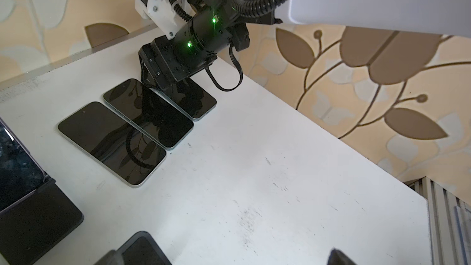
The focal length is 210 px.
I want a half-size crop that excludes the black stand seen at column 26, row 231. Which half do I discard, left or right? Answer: left
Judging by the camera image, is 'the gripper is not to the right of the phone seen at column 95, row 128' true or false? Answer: false
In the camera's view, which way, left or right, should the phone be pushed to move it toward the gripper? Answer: right
